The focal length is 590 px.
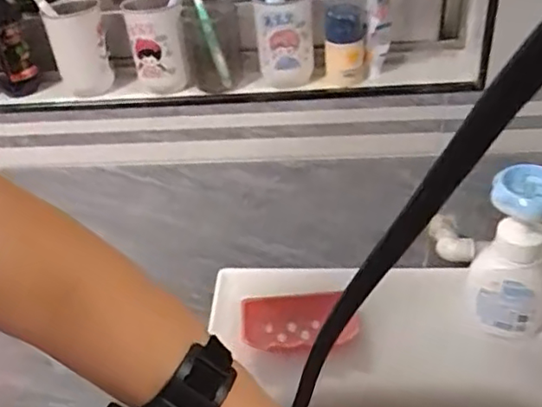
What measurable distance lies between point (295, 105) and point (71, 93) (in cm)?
32.3

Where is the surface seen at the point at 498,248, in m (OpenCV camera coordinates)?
(0.231, 0.046, 0.608)

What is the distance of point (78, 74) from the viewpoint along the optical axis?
32.29 inches

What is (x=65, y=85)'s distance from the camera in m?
0.84

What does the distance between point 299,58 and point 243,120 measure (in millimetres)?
115

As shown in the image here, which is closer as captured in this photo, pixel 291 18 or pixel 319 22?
pixel 291 18

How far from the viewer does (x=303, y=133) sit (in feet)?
2.70

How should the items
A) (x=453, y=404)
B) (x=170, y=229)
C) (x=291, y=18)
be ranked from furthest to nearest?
(x=170, y=229)
(x=291, y=18)
(x=453, y=404)

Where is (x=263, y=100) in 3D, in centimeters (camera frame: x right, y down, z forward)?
(-1.0, -14.0, 80.4)

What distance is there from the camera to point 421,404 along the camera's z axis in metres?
0.62

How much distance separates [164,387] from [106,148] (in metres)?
0.55

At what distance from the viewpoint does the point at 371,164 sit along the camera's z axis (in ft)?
2.78

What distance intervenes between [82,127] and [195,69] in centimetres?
19.1

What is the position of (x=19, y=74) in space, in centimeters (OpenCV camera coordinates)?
(-35.5, -18.2, 82.0)

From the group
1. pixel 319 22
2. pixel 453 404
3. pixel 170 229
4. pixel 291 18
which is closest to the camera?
pixel 453 404

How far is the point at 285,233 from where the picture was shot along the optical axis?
0.94m

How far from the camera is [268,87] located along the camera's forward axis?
80.2 cm

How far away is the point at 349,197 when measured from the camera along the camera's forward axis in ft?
2.90

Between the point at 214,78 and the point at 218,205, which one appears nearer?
the point at 214,78

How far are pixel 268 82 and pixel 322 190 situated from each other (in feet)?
0.60

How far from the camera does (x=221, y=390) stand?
37.3 centimetres

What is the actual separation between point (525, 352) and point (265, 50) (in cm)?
47.5

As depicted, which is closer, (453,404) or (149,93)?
(453,404)
